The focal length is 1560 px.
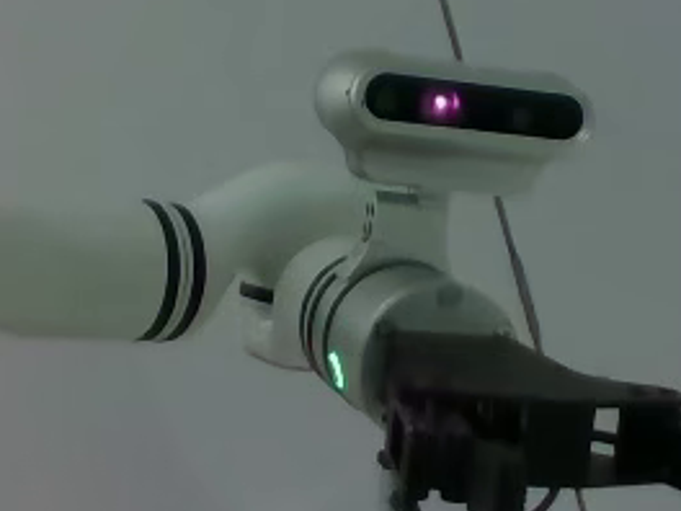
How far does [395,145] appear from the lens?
56.4 cm

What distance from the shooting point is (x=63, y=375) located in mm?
821

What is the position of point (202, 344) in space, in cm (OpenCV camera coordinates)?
(-7.3, 4.7, 82.5)

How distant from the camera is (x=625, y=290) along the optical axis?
33.19 inches

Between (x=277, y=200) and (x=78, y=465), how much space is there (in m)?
0.271

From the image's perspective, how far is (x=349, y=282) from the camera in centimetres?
58.5

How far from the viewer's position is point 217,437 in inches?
32.91

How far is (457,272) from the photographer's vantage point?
831 mm

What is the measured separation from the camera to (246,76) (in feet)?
2.622

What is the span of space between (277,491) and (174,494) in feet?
0.181

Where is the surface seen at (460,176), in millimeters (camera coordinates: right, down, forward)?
(45, -30, 584)

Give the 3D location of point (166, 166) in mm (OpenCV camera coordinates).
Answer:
(-90, -46, 805)

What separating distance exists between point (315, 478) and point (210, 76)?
22.4 cm

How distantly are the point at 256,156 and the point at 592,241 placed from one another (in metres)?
0.186

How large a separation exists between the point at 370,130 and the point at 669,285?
0.340 meters

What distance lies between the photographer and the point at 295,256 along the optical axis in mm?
619

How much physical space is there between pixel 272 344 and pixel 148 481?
23.8 cm

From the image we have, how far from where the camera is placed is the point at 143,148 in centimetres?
80.2

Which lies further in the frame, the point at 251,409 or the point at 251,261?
the point at 251,409
